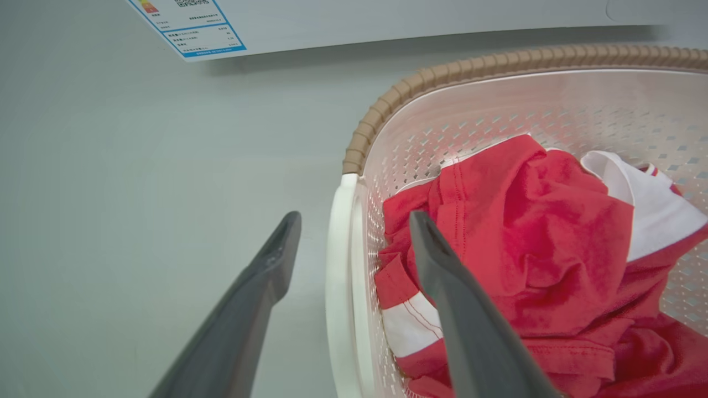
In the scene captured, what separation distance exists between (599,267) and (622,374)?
3.10 inches

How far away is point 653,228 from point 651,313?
6.2cm

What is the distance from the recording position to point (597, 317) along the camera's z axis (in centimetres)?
16.2

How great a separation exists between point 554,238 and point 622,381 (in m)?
0.102

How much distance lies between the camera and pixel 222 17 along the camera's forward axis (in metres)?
0.202

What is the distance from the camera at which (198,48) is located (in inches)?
9.15

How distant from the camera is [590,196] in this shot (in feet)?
0.554

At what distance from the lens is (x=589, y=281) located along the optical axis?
0.527 ft

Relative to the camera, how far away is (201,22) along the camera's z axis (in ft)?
0.678

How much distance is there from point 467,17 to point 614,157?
6.28 inches

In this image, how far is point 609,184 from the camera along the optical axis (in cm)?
19.9

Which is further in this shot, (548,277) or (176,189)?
(176,189)

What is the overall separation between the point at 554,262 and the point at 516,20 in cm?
19.6

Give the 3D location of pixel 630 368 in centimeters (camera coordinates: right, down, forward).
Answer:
(18.1, 10.4, 16.6)

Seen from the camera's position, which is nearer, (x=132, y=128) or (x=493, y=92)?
(x=493, y=92)

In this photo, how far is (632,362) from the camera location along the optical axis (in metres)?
0.168

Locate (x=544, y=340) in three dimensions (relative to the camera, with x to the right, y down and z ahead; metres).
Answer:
(0.121, 0.083, 0.169)

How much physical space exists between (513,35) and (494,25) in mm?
52

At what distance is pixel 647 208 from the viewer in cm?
19.3

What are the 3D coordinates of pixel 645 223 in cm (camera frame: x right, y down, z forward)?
(21.4, 0.8, 19.0)

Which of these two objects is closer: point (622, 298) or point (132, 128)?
point (622, 298)
